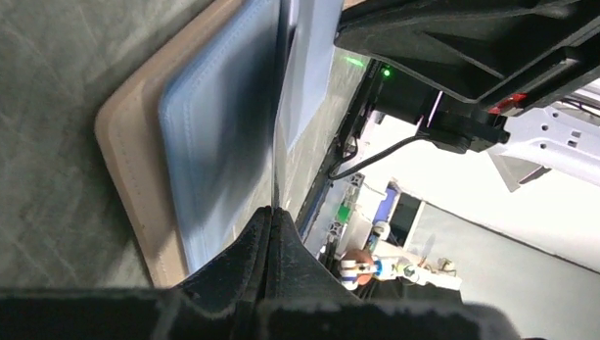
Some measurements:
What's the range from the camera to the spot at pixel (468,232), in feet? 9.0 feet.
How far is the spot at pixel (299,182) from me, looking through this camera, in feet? 1.1 feet.
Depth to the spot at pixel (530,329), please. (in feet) 8.5 feet.
